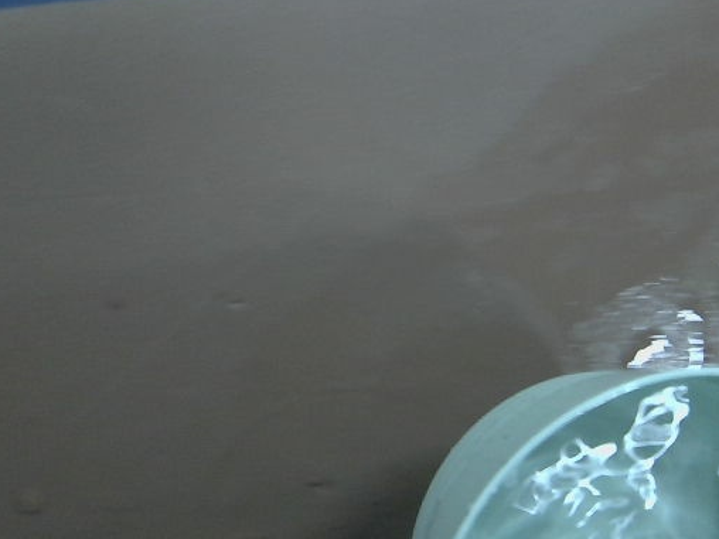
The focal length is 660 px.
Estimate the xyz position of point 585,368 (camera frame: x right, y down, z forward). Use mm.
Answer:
(75, 33, 217)

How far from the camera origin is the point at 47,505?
0.639ft

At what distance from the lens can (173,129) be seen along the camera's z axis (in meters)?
0.188

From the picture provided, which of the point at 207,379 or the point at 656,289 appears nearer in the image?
the point at 207,379

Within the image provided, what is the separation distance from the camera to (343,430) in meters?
0.204

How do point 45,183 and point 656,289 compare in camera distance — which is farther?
point 656,289

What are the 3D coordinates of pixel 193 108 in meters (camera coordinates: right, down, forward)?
(-0.047, -0.046, 0.188)

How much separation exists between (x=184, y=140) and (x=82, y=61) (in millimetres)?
34

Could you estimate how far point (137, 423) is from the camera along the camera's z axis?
0.196 metres

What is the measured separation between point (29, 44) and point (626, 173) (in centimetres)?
18.2

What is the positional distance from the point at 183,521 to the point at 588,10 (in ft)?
0.656

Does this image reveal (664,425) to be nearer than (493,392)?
Yes

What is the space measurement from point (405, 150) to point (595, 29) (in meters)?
0.072

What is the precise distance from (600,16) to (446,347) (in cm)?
11.5

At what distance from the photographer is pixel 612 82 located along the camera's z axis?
207 millimetres

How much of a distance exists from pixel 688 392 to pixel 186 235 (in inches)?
5.83

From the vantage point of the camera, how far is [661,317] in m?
0.219

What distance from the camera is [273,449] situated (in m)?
0.202

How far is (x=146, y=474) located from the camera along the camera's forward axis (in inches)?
7.78

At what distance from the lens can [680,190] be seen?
0.215m

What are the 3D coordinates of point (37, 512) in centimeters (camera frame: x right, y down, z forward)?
(-9.4, 7.1, 19.5)
